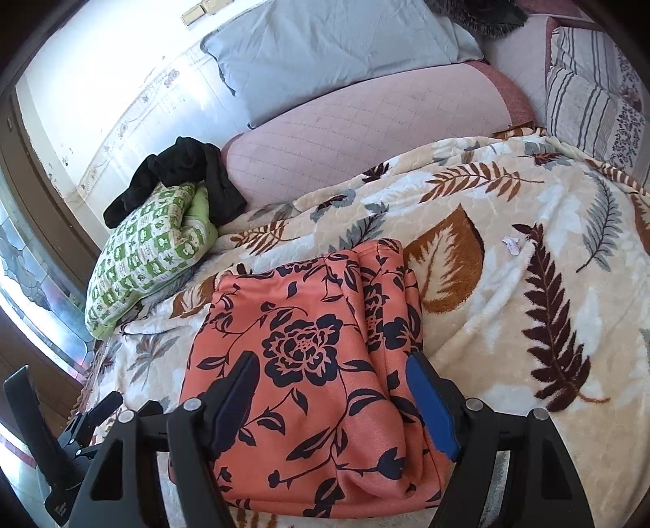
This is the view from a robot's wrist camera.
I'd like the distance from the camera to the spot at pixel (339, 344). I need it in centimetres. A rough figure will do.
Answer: 18
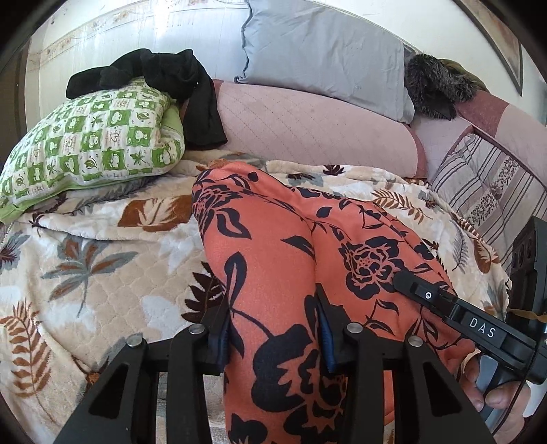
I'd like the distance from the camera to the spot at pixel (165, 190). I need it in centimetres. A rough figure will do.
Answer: 34
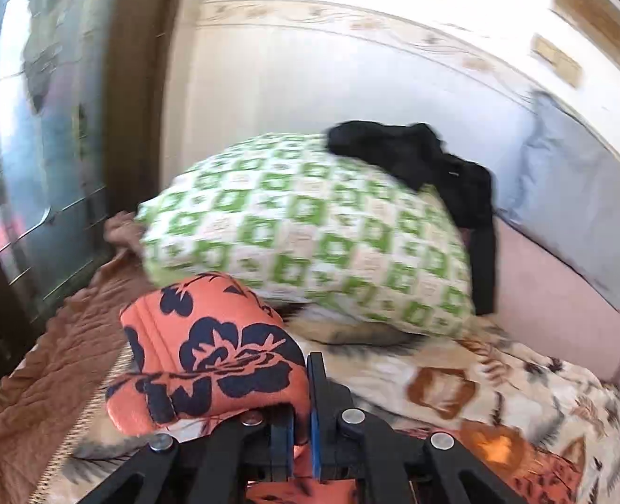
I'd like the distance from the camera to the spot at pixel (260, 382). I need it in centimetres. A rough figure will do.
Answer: 7
